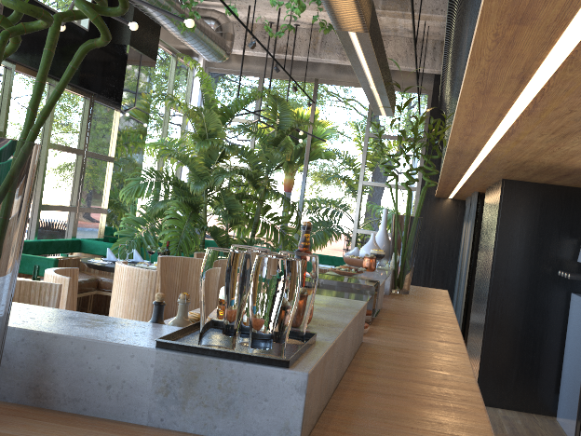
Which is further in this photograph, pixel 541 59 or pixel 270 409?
pixel 541 59

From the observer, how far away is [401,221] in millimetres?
5420

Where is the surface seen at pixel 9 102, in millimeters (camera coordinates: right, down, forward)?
(-2807, -1151, 8290)

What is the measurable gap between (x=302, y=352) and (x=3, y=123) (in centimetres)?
717

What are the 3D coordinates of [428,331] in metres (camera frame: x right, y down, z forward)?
(0.62, 0.50, 3.69)

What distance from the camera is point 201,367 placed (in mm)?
1632

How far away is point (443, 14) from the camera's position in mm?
9533

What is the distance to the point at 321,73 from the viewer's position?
45.7 feet

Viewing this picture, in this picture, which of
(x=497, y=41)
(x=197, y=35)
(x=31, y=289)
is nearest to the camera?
(x=497, y=41)

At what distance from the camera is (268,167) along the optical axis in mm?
10476

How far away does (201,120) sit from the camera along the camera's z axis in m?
10.5

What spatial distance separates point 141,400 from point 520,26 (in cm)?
125

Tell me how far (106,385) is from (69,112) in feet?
28.0

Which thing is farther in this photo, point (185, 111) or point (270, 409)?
point (185, 111)

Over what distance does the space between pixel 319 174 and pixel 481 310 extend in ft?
21.5

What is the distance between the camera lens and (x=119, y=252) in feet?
27.2

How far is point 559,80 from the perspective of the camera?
8.60 feet

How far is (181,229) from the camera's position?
9.78 meters

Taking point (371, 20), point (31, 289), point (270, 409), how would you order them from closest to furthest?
point (270, 409), point (31, 289), point (371, 20)

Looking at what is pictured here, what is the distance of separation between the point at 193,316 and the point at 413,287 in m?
3.42

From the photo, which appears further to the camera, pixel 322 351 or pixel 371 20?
pixel 371 20

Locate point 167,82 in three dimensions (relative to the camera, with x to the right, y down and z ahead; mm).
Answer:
(-1947, -2137, 13011)

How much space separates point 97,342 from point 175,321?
18.7 inches
